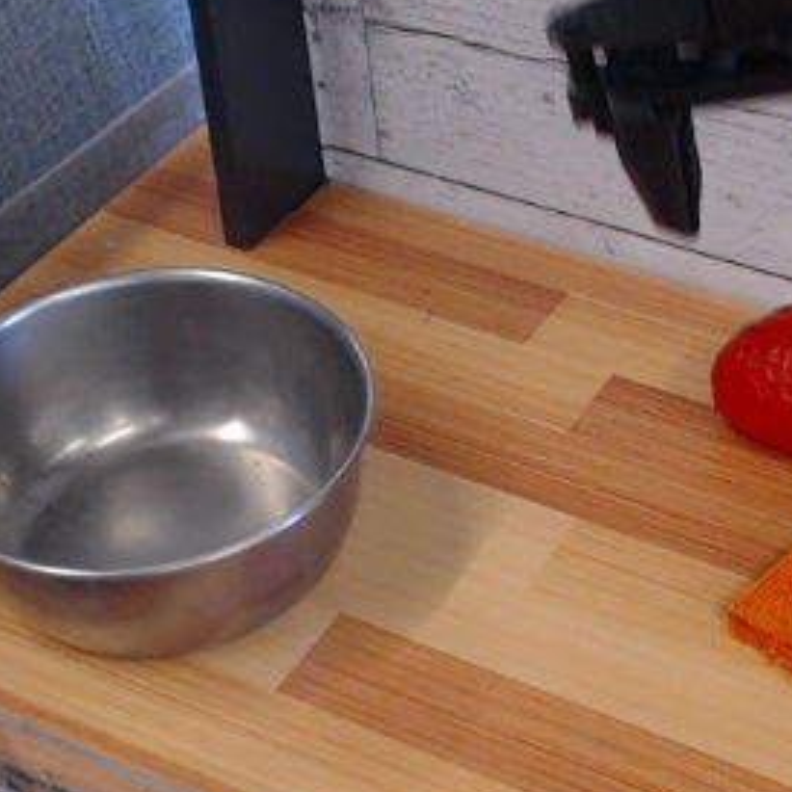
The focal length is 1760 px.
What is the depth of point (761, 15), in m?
0.39
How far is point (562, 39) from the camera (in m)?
0.41
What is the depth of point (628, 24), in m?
0.40
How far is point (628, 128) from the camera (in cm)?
41.7
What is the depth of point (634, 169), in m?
0.43
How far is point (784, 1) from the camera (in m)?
0.39
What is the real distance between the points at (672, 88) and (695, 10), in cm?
2.0
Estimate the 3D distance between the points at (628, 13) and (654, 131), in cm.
2.8
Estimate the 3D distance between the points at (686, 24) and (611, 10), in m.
0.02
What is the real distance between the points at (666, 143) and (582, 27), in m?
0.03
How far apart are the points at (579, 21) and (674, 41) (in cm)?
2.4
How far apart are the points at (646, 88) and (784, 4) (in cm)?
4.1
